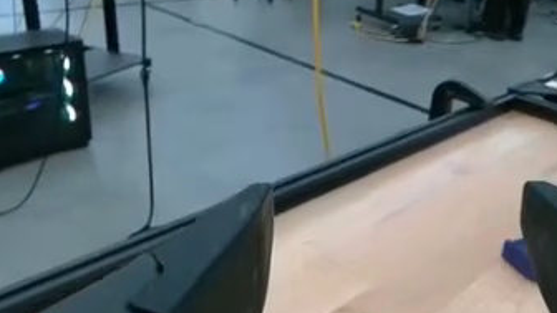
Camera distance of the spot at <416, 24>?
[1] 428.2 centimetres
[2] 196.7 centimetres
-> 1
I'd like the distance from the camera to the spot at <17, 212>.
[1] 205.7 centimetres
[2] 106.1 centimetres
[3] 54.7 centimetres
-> 1
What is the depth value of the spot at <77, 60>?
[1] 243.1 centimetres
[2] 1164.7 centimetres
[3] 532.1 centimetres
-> 1
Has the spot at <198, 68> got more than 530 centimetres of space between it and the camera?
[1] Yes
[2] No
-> 2
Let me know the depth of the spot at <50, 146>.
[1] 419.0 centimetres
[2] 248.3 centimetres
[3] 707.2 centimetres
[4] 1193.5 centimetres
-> 2
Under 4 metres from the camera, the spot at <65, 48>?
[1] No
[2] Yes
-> 2
